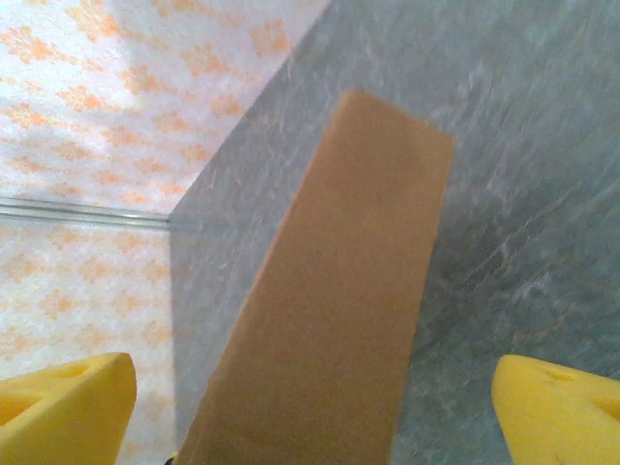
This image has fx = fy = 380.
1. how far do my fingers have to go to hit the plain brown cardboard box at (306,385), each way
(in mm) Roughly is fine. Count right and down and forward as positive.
(-2, +13, +7)
